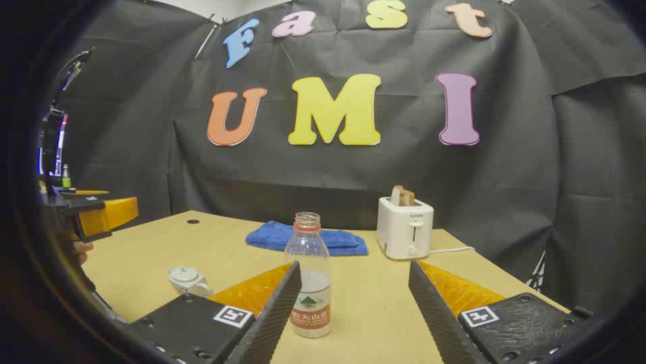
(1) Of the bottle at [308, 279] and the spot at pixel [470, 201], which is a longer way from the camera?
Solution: The spot at pixel [470, 201].
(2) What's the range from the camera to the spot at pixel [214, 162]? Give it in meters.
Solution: About 0.948 m.
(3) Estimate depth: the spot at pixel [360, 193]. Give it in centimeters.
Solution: About 75.6 cm.
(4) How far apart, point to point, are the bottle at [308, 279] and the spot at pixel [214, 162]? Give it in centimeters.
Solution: About 91.2 cm.
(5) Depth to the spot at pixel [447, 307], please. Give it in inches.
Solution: About 2.9 in.
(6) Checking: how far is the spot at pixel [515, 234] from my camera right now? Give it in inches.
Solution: About 20.6 in.
